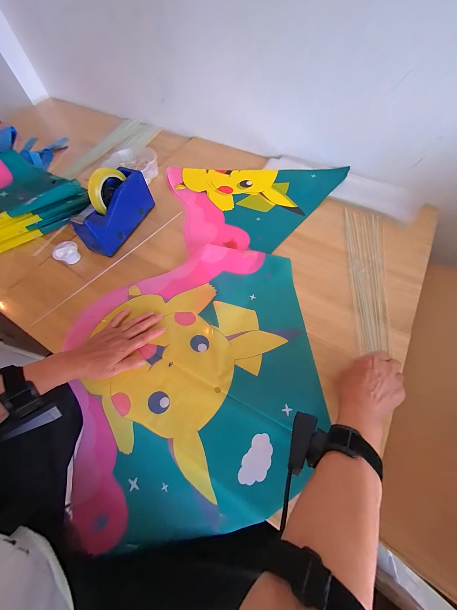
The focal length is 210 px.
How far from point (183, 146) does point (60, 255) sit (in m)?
0.541

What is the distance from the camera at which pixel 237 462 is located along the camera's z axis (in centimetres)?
32.0

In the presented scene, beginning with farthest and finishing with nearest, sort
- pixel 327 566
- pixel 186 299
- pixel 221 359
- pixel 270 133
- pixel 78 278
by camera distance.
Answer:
pixel 270 133 > pixel 78 278 > pixel 186 299 > pixel 221 359 > pixel 327 566

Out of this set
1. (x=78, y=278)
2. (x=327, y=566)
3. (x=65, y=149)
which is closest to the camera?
(x=327, y=566)

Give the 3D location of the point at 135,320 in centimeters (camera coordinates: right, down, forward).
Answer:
(-18.2, 3.0, 41.9)

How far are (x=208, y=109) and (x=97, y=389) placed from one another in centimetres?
130.9

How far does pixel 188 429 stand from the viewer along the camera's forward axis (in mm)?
341

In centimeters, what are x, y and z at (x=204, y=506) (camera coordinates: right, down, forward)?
(-3.7, 30.1, 32.0)

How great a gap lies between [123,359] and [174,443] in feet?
0.537

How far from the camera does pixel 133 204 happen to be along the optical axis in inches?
20.65

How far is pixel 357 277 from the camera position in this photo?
465mm

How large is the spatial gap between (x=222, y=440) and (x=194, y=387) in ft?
0.301

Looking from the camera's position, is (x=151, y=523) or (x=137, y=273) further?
(x=137, y=273)

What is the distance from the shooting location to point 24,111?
1039 mm

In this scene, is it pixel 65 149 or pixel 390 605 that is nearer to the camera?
pixel 390 605

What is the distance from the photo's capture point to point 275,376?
0.378 meters

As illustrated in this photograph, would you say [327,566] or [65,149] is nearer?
[327,566]

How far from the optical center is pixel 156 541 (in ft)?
1.090

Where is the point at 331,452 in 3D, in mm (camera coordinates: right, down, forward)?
(118, 169, 244)

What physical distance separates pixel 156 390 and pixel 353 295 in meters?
0.429

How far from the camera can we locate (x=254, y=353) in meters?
0.397

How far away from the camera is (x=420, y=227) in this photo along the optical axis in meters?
0.523

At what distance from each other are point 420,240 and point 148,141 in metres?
0.892
